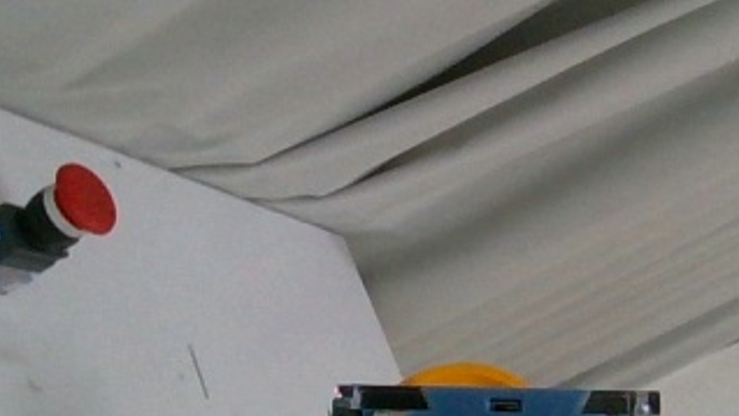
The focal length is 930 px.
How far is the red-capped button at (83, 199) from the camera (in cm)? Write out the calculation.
Physical span ≈ 3.5 cm
Opposite edges: (55, 171), (110, 226)
Apparent span = sqrt((110 - 55)^2 + (226 - 171)^2) = 78 px
Depth = focal length * physical span / apparent span = 930 * 3.5 / 78 = 41.7 cm
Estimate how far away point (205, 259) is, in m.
0.70
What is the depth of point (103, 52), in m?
0.50
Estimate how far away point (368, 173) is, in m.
0.81
